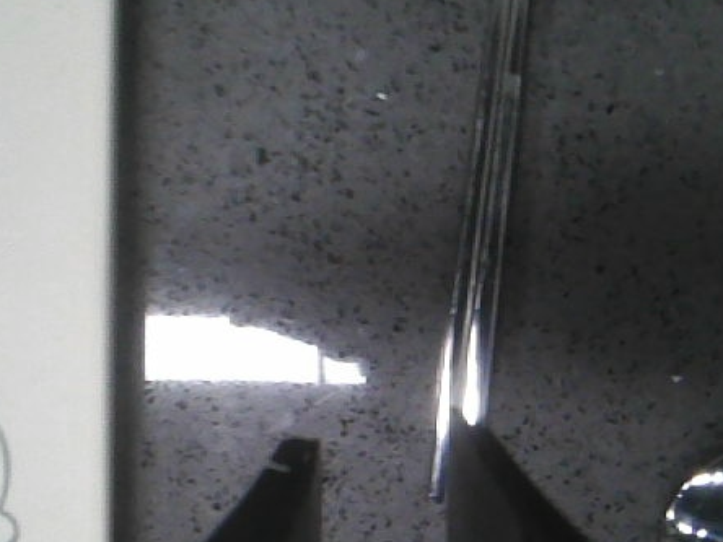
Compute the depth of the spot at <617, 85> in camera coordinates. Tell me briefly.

I'd estimate 207 millimetres.

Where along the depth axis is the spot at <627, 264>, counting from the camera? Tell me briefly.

212 millimetres or so.

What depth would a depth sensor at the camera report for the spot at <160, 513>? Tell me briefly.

That's 225 millimetres.

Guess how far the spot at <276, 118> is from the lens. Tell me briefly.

It's about 211 millimetres away.

